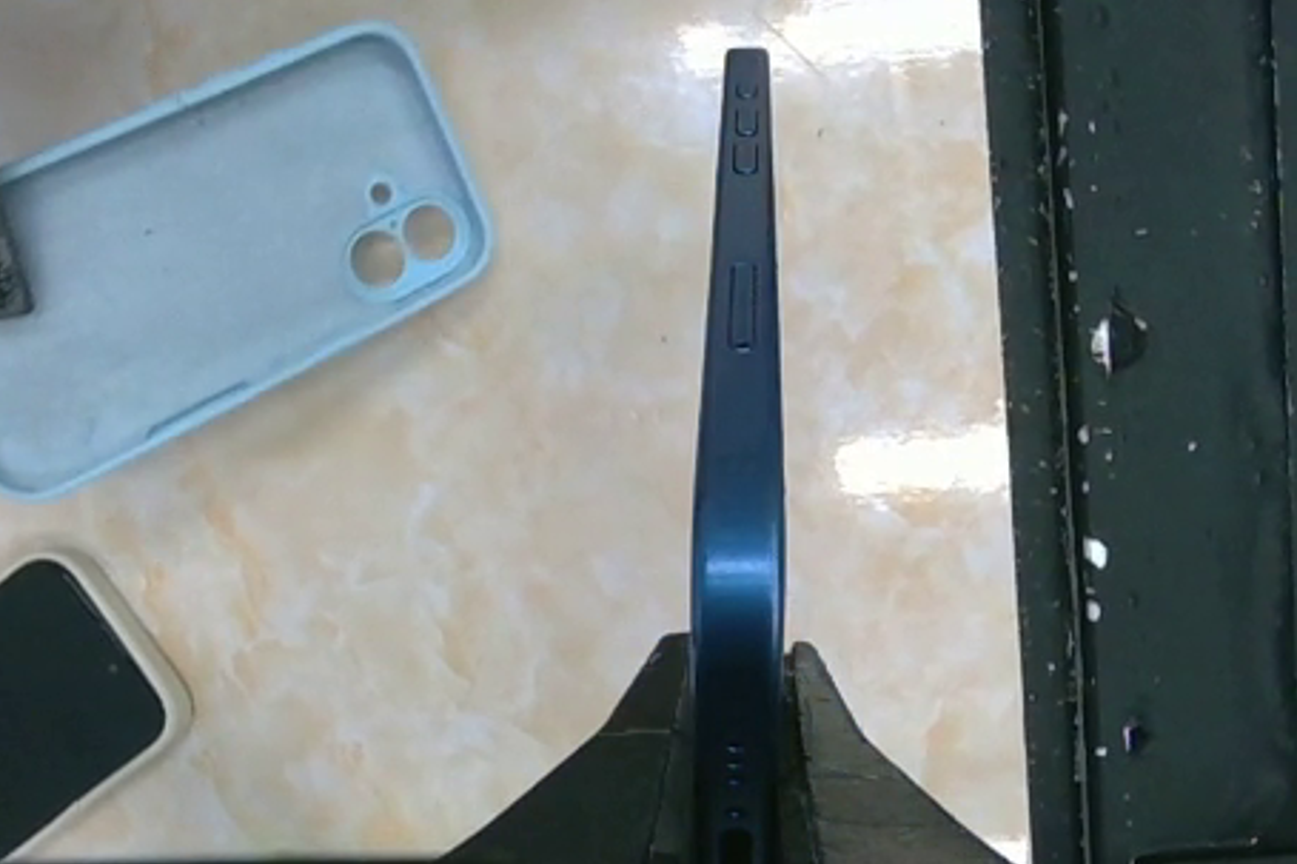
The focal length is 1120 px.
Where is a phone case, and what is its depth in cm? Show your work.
Pixel: (175, 258)
Endpoints: (103, 130), (234, 405)
Span in pixels = sqrt((234 - 103)**2 + (405 - 130)**2) = 305 px
Real span ~ 8.2 cm
Distance = focal length * real span / span in pixels = 1120 * 8.2 / 305 = 30.1 cm
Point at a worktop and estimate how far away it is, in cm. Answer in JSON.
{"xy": [431, 614], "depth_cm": 35.7}
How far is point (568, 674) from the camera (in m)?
0.357
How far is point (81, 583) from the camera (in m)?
0.350
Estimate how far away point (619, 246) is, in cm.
34.3
